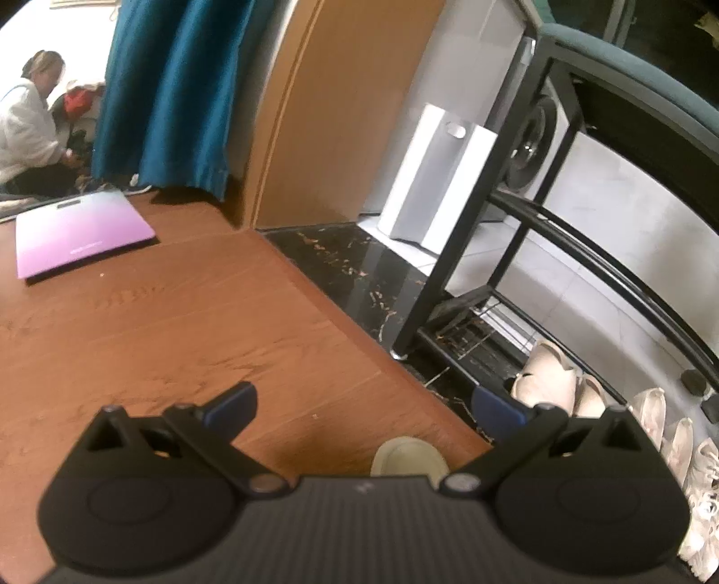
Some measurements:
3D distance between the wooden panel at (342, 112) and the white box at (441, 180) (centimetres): 28.1
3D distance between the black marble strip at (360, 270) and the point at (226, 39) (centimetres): 51.0
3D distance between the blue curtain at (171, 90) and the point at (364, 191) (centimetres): 48.5
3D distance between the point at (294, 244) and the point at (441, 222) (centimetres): 35.8
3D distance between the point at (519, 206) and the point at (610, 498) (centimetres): 33.2
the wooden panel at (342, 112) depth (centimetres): 55.9
